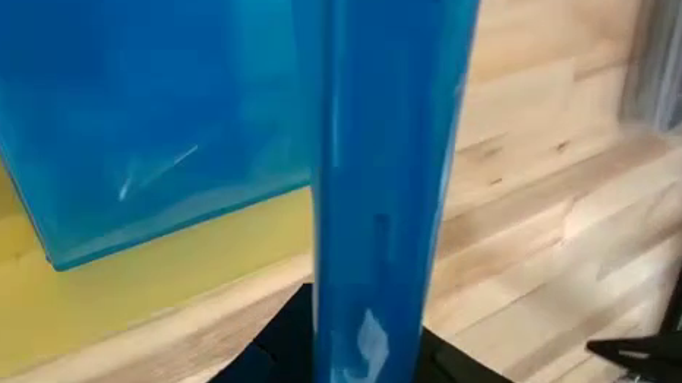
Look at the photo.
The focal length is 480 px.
The camera's distance to the spot at x=182, y=100 is greater than its distance to the translucent blue jewel case located at x=379, y=176 by 0.163 m.
Checking the spot at x=230, y=158 against the spot at x=549, y=316, the farther from the camera turns out to be the spot at x=549, y=316.
Of the spot at x=286, y=310 and the spot at x=81, y=297, the one farther from the camera is the spot at x=81, y=297.
Out of the spot at x=87, y=116 and the spot at x=208, y=317, the one further from the camera is the spot at x=208, y=317.
